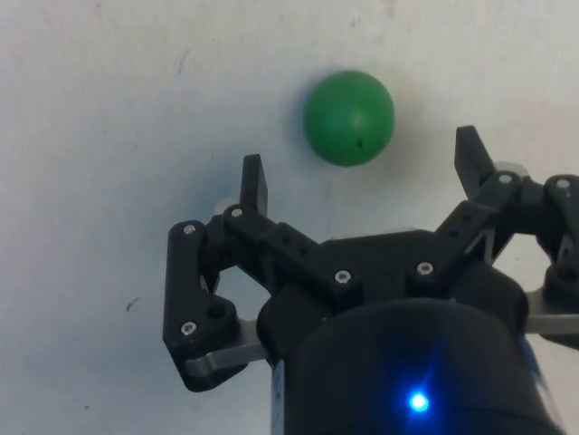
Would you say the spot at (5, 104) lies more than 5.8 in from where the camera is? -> yes
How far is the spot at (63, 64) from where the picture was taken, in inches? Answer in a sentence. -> The distance between the lens and the spot at (63, 64) is 10.3 in.
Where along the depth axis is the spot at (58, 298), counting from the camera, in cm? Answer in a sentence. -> The distance from the camera to the spot at (58, 298) is 36.1 cm.
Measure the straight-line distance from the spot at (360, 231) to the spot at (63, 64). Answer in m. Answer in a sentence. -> A straight line from the spot at (360, 231) to the spot at (63, 64) would be 0.184 m long.
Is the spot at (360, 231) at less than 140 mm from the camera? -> no
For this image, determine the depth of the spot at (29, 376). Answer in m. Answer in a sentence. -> Seen from the camera, the spot at (29, 376) lies at a depth of 0.413 m.
